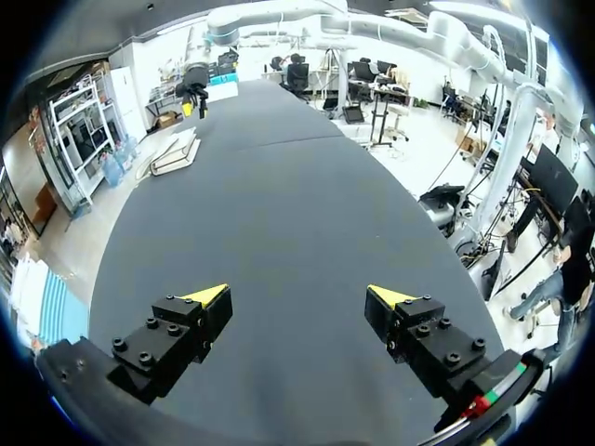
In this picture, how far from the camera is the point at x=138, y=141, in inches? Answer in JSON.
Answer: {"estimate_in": 123.8}
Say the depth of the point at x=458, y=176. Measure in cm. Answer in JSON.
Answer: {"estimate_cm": 186.3}
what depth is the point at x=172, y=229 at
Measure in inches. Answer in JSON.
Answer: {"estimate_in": 12.7}
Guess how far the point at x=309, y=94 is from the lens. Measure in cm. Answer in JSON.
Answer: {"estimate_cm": 440.1}
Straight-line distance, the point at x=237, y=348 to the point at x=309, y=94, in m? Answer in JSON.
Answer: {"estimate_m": 5.481}
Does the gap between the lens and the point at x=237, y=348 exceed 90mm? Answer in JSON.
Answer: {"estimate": true}
